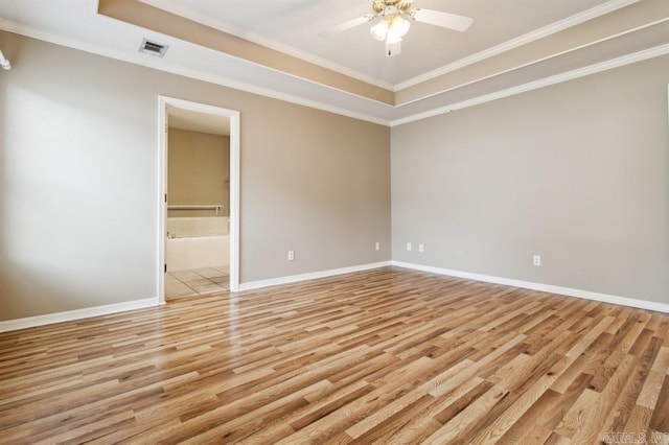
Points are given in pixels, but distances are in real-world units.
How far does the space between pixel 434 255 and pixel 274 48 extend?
12.3 ft

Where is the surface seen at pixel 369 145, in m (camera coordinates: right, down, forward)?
(0.61, -1.34, 5.34)

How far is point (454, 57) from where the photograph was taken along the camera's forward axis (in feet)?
12.3

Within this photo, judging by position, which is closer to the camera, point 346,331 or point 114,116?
point 346,331

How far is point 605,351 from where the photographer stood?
2.22 meters

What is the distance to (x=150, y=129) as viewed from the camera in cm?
328

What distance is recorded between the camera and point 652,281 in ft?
10.2

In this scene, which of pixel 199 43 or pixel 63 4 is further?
pixel 199 43

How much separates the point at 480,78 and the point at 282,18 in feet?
7.87

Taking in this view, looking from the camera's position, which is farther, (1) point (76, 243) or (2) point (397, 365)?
(1) point (76, 243)

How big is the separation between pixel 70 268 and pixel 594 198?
18.0 ft

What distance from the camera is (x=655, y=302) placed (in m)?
3.10

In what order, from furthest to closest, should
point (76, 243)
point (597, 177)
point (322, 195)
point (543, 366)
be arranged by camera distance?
point (322, 195) → point (597, 177) → point (76, 243) → point (543, 366)

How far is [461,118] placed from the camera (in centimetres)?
463

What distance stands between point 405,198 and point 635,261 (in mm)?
3056

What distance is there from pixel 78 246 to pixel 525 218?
16.5 ft

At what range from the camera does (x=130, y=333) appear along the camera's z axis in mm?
2580

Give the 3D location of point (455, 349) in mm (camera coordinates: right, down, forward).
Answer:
(889, 935, 2256)

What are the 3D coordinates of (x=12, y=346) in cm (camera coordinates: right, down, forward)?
(-245, 94, 233)

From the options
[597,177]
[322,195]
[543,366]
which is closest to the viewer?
[543,366]

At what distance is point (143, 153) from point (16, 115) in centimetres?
97

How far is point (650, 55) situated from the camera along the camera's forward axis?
10.2ft

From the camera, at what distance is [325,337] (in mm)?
2473
